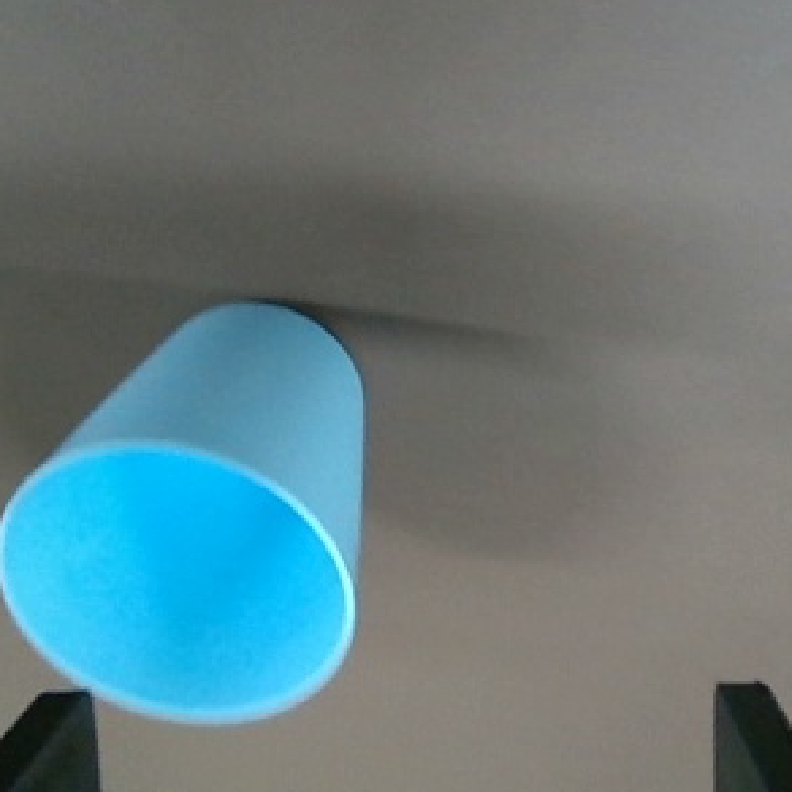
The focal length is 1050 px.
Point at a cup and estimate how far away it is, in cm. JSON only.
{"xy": [180, 549], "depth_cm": 27.3}
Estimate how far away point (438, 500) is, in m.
0.31
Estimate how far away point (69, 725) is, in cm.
13.9
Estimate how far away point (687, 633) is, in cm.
32.7
